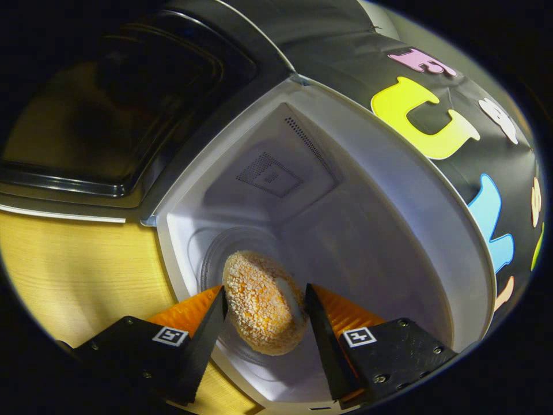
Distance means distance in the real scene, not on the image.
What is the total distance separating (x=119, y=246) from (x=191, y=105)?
167 mm

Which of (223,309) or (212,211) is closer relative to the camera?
(223,309)

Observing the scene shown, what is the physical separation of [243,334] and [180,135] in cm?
17.2

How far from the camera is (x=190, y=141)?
13.0 centimetres

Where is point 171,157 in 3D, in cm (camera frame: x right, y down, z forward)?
(-8.8, -4.9, 13.3)

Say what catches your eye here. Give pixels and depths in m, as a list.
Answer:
- turntable (221, 248): 0.194 m
- breaded bun (261, 308): 0.102 m

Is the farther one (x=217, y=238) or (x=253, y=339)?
(x=217, y=238)

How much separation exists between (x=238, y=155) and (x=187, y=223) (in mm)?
98

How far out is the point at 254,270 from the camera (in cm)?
12.4

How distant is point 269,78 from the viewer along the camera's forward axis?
0.112 metres

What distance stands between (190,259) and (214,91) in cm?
16.7

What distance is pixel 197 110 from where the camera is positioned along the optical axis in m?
0.112

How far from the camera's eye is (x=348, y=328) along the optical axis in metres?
0.072

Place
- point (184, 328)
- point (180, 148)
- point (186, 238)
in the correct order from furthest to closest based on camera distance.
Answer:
point (186, 238) > point (180, 148) > point (184, 328)

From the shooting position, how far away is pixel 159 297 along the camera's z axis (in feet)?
0.445

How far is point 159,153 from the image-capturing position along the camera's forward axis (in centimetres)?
12.5

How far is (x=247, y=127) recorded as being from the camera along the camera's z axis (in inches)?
5.38

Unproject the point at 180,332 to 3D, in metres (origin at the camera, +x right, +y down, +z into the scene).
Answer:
(-0.044, 0.067, 0.058)
